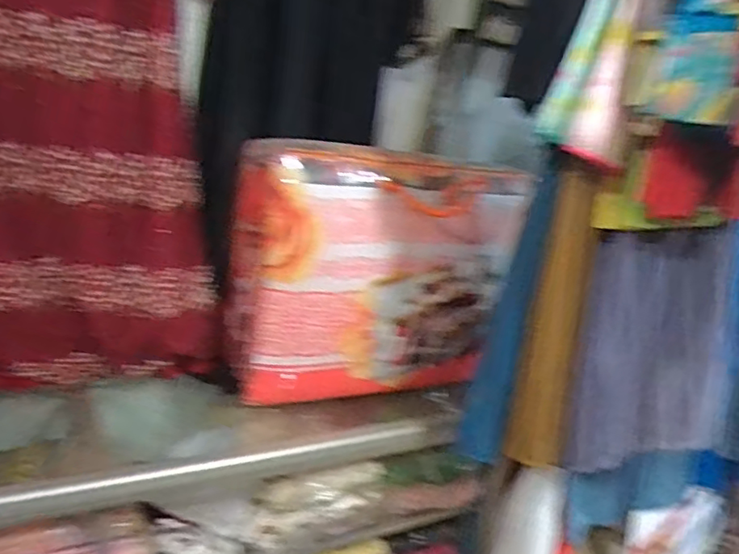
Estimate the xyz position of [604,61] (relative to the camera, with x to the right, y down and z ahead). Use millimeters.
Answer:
(282, -258, 715)

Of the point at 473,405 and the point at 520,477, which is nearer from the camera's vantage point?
the point at 473,405

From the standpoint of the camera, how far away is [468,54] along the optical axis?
1.395 meters

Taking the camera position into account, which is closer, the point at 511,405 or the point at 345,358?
the point at 511,405

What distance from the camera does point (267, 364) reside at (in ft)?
3.137

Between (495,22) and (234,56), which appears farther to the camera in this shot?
(495,22)

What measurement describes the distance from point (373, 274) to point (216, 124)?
0.380 metres

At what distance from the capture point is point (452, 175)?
3.429 ft

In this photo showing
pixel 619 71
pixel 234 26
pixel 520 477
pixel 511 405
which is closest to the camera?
pixel 619 71

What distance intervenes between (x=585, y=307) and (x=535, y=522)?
19.01 inches

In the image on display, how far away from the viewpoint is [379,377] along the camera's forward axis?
105.0 cm

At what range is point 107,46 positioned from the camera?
97.1 cm

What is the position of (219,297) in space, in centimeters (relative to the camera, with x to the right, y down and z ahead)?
(-26.8, 3.7, 104.4)

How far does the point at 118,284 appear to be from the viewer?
950mm

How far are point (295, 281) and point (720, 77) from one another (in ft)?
2.014

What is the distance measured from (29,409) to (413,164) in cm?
71.0

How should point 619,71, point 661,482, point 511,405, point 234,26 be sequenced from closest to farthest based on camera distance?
1. point 619,71
2. point 511,405
3. point 234,26
4. point 661,482

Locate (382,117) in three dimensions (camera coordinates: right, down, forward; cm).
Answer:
(2.7, -34.2, 126.5)

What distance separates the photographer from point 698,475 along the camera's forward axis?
143.3 cm

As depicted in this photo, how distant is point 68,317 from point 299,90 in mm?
580

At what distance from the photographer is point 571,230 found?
2.764ft

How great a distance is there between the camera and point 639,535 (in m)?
1.390

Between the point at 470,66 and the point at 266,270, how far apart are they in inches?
31.80
